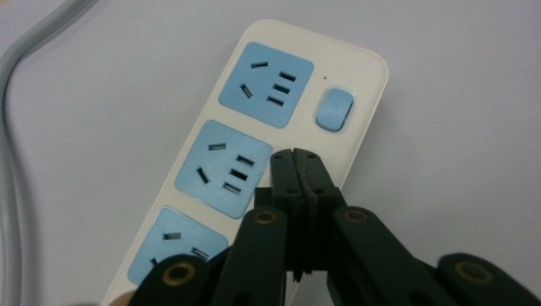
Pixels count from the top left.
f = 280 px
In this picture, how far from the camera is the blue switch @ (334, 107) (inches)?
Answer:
4.6
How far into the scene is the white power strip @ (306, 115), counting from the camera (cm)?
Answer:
11.9
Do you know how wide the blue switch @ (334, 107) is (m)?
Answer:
0.012
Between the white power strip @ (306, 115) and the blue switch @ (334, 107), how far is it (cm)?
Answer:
1.2
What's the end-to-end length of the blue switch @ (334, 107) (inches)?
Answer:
0.7
